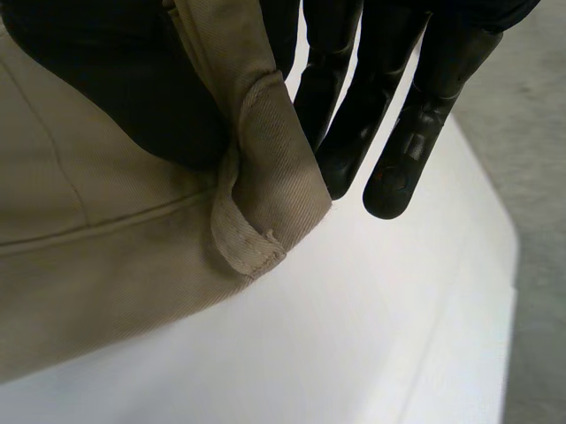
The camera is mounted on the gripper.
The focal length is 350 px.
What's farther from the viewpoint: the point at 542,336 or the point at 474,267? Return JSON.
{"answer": "point at 542,336"}

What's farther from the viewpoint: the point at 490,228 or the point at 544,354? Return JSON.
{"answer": "point at 544,354"}

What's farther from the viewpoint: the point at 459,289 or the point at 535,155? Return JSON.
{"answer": "point at 535,155"}

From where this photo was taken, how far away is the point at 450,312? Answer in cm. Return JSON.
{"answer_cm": 36.9}

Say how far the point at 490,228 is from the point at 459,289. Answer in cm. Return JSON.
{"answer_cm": 19.8}

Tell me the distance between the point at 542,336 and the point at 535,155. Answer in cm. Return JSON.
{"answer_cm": 38.7}

